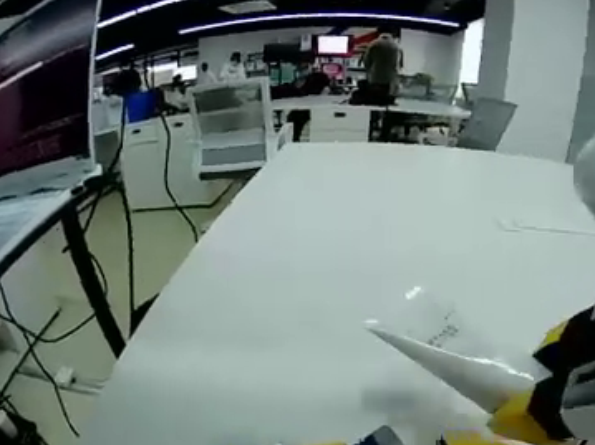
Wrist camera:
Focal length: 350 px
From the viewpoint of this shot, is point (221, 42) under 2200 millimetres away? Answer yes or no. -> No
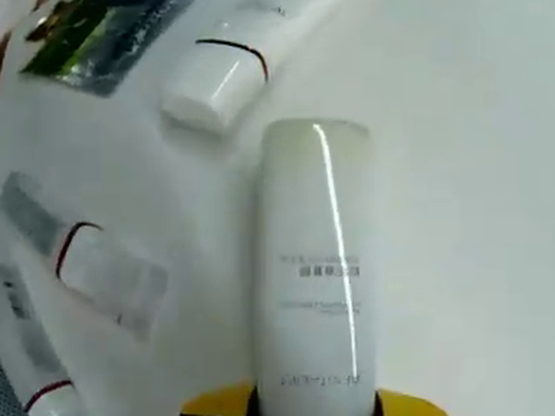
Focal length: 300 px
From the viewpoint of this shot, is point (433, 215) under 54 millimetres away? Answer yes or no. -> No
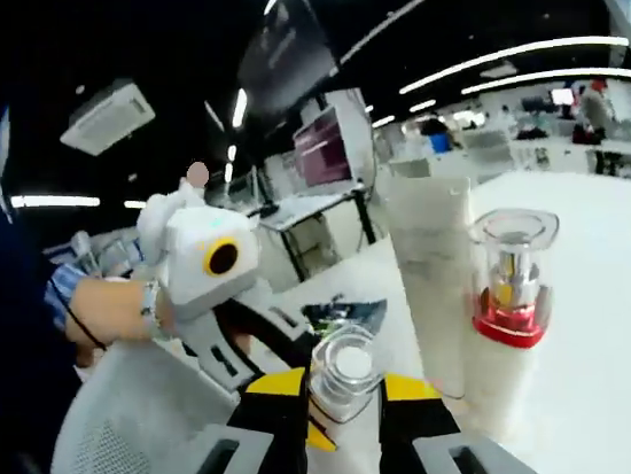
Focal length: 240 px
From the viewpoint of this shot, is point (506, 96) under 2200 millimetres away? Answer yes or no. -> No
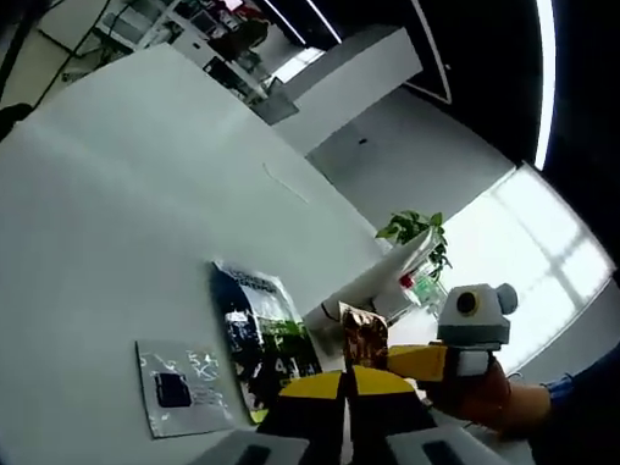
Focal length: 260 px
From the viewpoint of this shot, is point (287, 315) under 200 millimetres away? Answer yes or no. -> No
